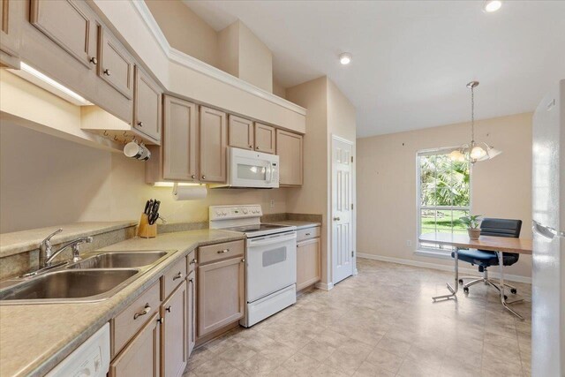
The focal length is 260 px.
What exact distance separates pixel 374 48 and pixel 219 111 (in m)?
1.98

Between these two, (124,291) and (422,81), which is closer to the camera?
(124,291)

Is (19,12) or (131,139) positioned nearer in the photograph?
(19,12)

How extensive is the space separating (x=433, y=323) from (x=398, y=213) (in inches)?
101

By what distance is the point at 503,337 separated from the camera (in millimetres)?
2373

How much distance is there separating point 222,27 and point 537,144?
326cm

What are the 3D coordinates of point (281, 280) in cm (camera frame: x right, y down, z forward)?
(-1, 102, 289)

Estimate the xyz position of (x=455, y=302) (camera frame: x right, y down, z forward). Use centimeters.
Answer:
(209, 138, 316)

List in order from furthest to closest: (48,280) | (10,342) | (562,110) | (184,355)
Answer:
(184,355) > (48,280) > (562,110) > (10,342)

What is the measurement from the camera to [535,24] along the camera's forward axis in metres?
2.45

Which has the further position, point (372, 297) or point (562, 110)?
point (372, 297)

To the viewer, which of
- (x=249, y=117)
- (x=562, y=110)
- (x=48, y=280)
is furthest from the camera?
(x=249, y=117)

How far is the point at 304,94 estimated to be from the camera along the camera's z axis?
391 cm

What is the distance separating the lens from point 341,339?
7.72ft

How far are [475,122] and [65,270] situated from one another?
533cm

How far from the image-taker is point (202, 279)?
2.16m

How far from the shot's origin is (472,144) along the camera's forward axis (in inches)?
120

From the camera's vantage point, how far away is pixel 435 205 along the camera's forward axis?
471cm

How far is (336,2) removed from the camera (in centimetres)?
252

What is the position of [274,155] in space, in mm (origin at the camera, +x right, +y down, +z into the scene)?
(-94, -410, 3268)

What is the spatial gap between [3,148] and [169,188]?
120 centimetres

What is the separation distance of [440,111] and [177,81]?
3891mm

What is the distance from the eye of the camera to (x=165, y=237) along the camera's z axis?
92.0 inches
